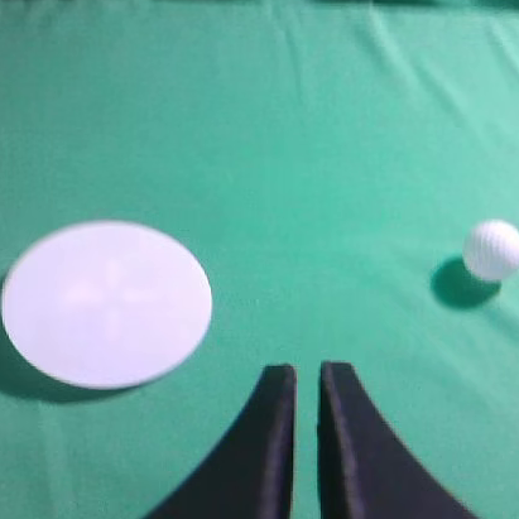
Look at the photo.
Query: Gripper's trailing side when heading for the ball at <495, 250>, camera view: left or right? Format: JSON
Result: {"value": "left"}
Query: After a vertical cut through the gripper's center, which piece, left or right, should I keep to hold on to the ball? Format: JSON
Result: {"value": "right"}
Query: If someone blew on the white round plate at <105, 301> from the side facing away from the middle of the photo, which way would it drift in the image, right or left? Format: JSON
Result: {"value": "right"}
